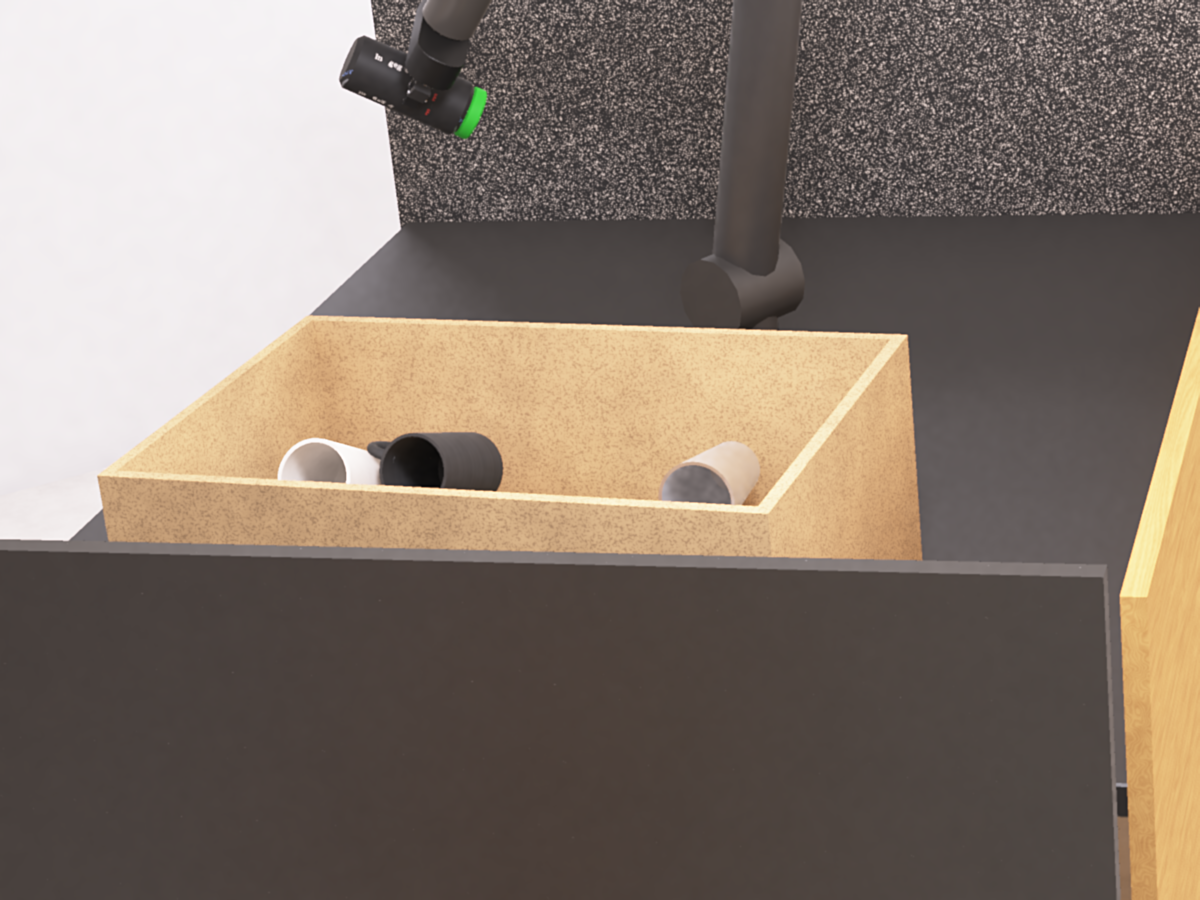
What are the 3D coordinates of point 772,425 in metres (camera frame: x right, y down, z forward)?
(0.158, -0.022, 2.660)

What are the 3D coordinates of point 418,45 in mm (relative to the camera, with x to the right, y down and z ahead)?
(-190, -423, 3047)

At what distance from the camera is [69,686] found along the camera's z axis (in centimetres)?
219.2

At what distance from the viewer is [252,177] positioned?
16.823 ft

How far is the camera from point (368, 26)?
514.4 cm

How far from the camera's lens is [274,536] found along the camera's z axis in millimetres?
2428

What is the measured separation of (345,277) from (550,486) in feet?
8.371

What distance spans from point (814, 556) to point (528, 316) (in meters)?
1.117

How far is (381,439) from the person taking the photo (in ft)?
9.254

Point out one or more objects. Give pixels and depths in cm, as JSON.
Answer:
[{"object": "cup", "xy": [713, 476], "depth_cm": 265.5}, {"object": "mug", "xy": [439, 461], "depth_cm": 269.8}]

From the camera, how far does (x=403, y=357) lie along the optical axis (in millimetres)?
2776

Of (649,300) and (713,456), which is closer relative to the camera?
(713,456)

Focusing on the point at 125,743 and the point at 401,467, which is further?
the point at 401,467

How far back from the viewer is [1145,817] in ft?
7.352

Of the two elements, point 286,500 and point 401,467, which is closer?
point 286,500

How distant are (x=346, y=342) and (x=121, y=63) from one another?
2308 mm

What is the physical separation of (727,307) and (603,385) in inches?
7.47

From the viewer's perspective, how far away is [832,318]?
3.309 metres
